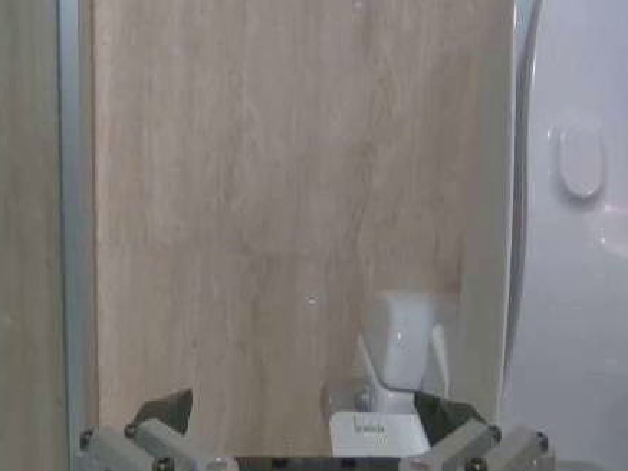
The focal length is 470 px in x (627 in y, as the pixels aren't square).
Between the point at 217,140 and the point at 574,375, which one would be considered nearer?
the point at 574,375

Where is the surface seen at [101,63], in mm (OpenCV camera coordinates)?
(-275, -165, 591)

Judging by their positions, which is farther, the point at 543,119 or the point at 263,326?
the point at 263,326

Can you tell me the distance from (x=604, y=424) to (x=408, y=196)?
14.19 inches

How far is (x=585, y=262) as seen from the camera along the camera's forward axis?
31.1cm

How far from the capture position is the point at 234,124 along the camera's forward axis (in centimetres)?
61.6

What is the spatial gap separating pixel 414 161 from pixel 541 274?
358 millimetres

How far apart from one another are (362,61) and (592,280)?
388 mm

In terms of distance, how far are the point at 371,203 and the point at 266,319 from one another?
18.9 centimetres

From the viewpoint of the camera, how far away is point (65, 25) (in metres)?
0.57

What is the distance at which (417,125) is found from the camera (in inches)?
25.45

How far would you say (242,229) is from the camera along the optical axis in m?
0.63

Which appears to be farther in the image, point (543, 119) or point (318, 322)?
point (318, 322)

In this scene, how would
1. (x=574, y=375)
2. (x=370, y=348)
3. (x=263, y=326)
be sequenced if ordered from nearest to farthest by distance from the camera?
(x=574, y=375) → (x=370, y=348) → (x=263, y=326)

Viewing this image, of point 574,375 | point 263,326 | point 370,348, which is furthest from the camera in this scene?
point 263,326

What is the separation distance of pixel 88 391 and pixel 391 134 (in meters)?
0.48

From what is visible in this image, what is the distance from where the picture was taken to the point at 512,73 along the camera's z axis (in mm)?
312

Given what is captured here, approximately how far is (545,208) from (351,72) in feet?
1.20

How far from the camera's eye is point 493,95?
0.33 meters

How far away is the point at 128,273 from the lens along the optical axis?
62.0 centimetres

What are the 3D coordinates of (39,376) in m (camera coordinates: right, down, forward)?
(-0.359, 0.138, 0.584)

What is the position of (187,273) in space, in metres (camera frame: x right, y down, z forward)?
(-0.174, 0.039, 0.629)

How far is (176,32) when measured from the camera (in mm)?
599
